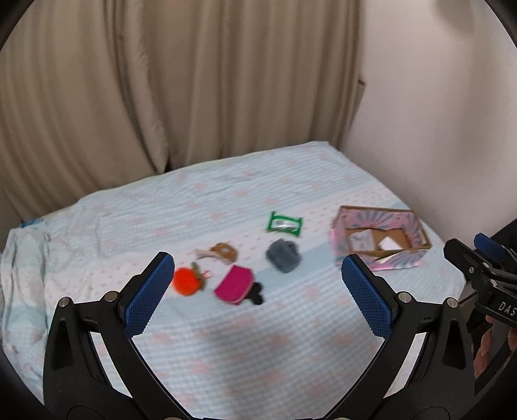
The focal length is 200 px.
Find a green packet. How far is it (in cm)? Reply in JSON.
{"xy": [284, 224], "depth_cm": 58.3}
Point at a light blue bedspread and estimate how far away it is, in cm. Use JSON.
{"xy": [258, 339], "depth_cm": 36.3}
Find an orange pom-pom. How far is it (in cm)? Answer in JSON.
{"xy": [187, 280], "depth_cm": 41.7}
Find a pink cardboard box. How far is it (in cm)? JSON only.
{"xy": [381, 241], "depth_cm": 55.7}
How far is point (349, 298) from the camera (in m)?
0.434
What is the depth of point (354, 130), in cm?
100.1
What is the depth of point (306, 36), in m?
0.664
